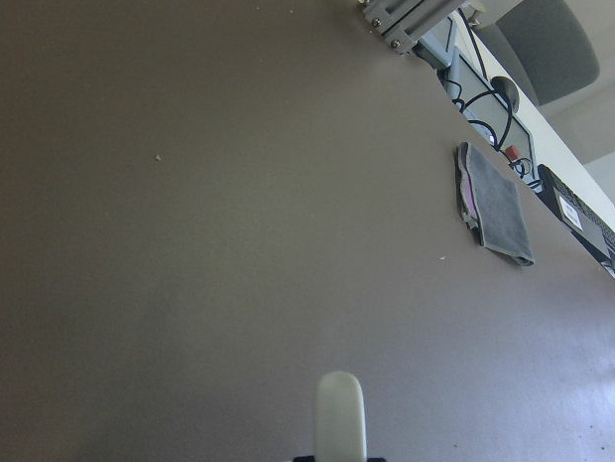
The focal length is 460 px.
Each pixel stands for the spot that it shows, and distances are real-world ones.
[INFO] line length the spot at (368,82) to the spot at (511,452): 36.5 cm.
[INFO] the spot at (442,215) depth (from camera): 47.0 cm.
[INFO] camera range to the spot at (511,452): 38.6 cm.
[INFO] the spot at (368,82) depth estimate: 47.3 cm.
